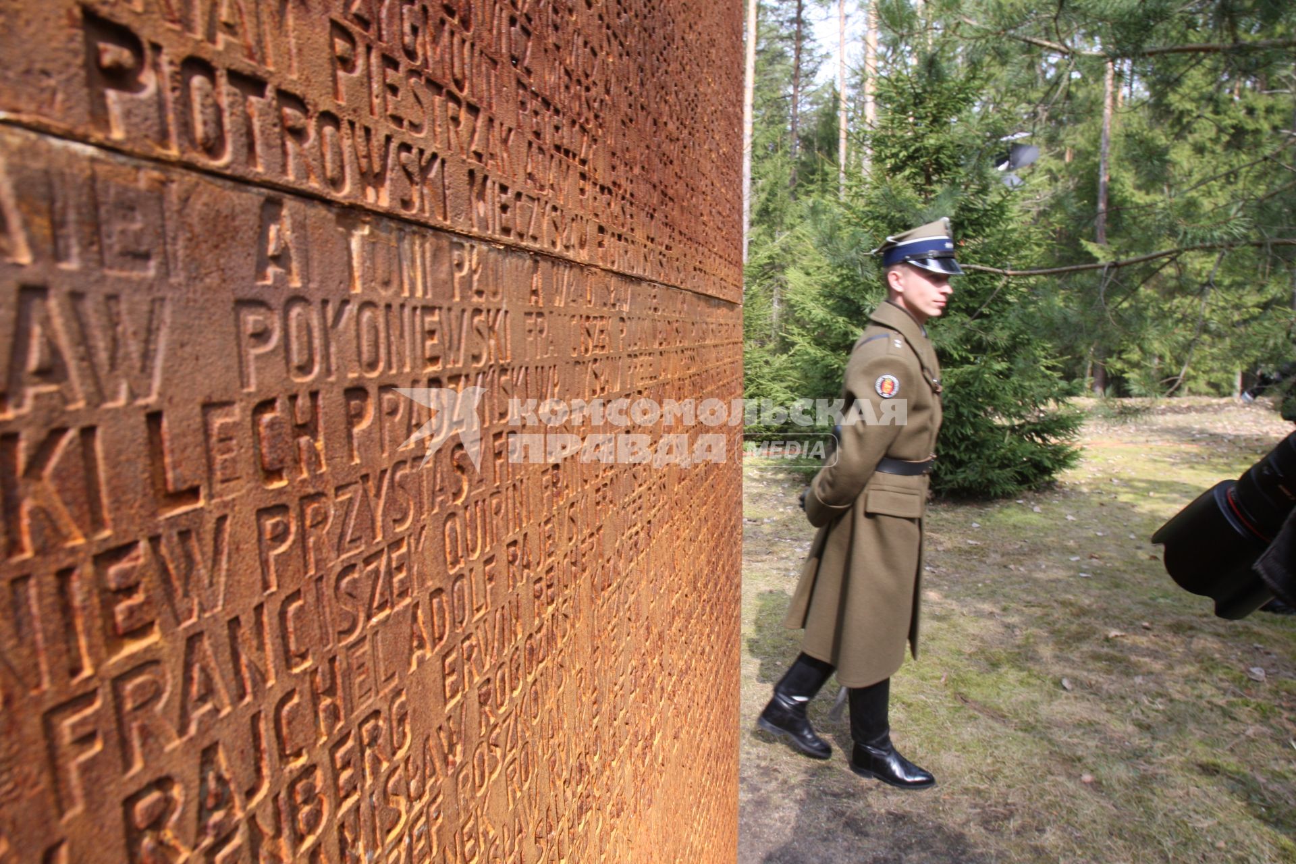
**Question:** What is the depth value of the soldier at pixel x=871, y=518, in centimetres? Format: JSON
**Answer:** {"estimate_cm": 285.8}

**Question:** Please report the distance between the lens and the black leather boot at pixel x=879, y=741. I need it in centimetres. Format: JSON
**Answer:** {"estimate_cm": 295.1}

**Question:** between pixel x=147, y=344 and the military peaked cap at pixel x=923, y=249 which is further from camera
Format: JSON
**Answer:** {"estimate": "military peaked cap at pixel x=923, y=249"}

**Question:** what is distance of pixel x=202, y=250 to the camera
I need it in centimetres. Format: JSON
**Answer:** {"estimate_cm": 88.1}

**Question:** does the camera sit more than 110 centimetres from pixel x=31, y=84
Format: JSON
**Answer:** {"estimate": false}

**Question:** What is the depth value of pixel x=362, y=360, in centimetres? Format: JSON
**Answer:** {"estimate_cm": 100.9}

